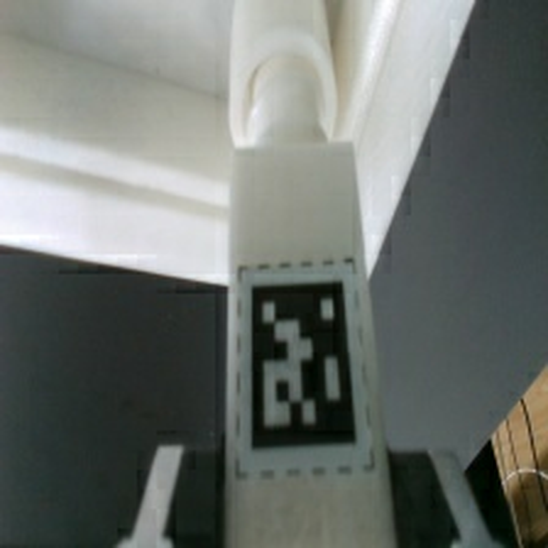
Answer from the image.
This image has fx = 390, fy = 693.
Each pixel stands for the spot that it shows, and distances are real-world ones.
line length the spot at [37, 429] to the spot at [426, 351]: 25 centimeters
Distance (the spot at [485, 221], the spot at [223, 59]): 13 centimeters
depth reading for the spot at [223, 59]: 14 centimeters
